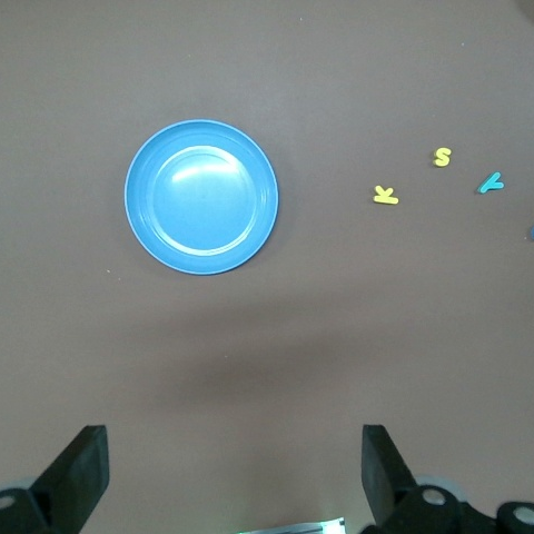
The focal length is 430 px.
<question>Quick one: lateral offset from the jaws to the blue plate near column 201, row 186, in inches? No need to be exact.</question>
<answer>3 inches left</answer>
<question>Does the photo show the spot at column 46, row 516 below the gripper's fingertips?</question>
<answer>yes</answer>
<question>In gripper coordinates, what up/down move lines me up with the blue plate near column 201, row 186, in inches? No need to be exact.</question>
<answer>5 inches up</answer>
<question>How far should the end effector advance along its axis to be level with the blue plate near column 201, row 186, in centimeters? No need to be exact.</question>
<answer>42 centimeters</answer>
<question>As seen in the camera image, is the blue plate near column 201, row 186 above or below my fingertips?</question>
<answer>above</answer>
